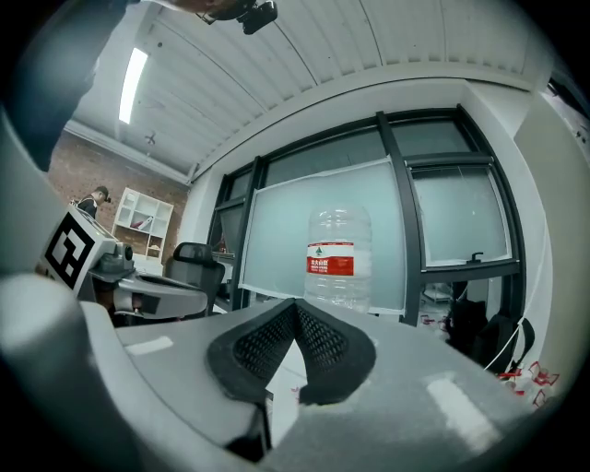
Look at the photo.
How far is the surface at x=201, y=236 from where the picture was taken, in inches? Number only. 78.9
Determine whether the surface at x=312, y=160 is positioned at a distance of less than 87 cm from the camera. no
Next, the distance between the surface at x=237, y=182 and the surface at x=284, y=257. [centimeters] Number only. 169.4
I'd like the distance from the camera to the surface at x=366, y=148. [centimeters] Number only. 118.5
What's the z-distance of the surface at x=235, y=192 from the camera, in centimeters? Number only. 219.6
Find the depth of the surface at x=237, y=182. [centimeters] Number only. 224.4
